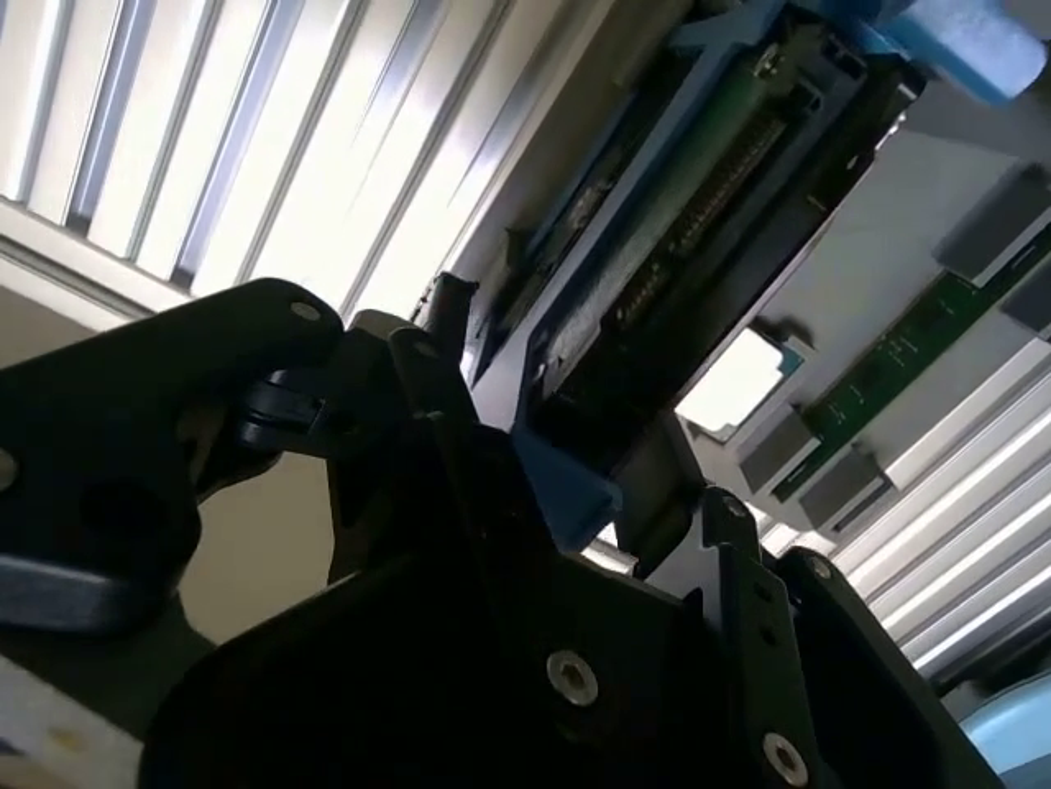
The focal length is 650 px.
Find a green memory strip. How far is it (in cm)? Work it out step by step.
Location: (950, 304)
Opposite edges: (887, 334), (922, 371)
Size in pixels = √((922 − 887)² + (371 − 334)²) = 51 px
Physical size ≈ 1.9 cm
Depth = focal length × physical size ÷ size in pixels = 650 × 1.9 ÷ 51 = 24.2 cm
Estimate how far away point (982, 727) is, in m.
0.32
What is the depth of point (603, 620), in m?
0.08
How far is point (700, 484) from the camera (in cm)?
12.9
